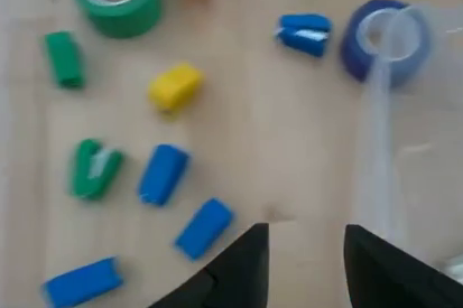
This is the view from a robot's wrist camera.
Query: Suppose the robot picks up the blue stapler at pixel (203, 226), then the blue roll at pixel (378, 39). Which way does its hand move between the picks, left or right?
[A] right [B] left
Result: A
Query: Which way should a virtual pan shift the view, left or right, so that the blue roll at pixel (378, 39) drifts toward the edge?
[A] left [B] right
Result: A
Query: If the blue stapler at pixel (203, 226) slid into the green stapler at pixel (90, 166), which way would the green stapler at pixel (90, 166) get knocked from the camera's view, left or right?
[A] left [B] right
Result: A
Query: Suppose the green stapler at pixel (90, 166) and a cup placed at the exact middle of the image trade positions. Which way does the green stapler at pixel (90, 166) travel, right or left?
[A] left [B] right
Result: B
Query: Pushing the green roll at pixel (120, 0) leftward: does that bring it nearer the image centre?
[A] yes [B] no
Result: B
